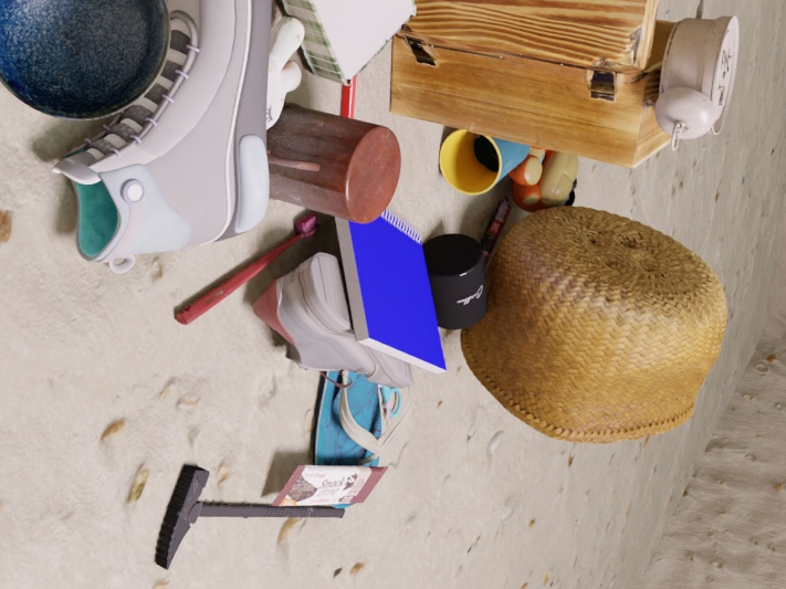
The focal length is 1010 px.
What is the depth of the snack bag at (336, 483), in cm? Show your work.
Opposite edges: (272, 503), (386, 469)
Real size across the line of sight ≈ 12.9 cm
Size in the image = √((386 − 272)² + (503 − 469)²) = 119 px
Distance = focal length × real size ÷ size in the image = 1010 × 12.9 ÷ 119 = 109.5 cm
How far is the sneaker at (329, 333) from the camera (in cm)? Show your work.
Opposite edges: (315, 253), (406, 387)
Real size across the line of sight ≈ 16.1 cm
Size in the image = √((406 − 315)² + (387 − 253)²) = 162 px
Distance = focal length × real size ÷ size in the image = 1010 × 16.1 ÷ 162 = 100.4 cm
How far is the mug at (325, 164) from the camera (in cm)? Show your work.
Opposite edges: (266, 148), (399, 180)
Real size across the line of sight ≈ 11.9 cm
Size in the image = √((399 − 266)² + (180 − 148)²) = 137 px
Distance = focal length × real size ÷ size in the image = 1010 × 11.9 ÷ 137 = 87.7 cm
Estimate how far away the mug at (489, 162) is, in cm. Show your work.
Opposite edges: (438, 153), (528, 153)
Real size across the line of sight ≈ 10.8 cm
Size in the image = 528 − 438 = 90 px
Distance = focal length × real size ÷ size in the image = 1010 × 10.8 ÷ 90 = 121.2 cm
